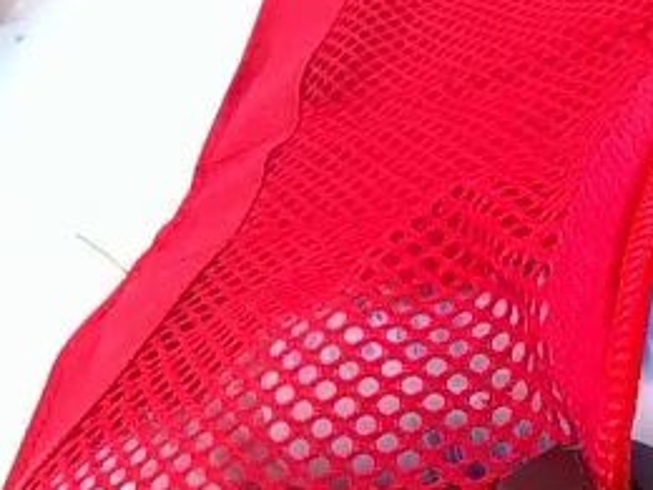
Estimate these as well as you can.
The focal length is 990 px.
(1) Please tell me the depth of the surface at x=33, y=232 as seen from the camera. [mm] Just the number.
Solution: 252
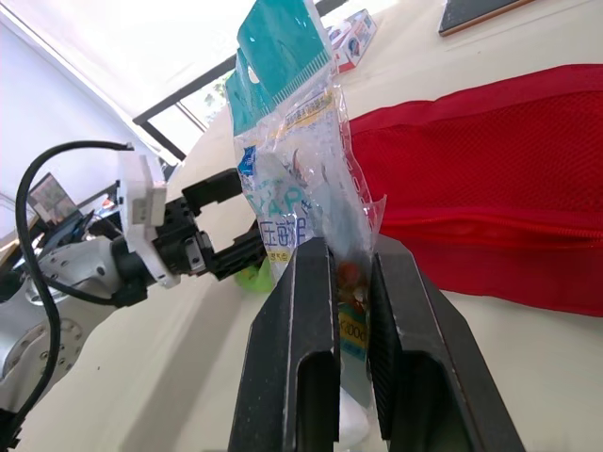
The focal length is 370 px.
(2) Please tell me the depth of the surface at x=275, y=78 as seen from the camera. [mm] Just the number.
Solution: 110
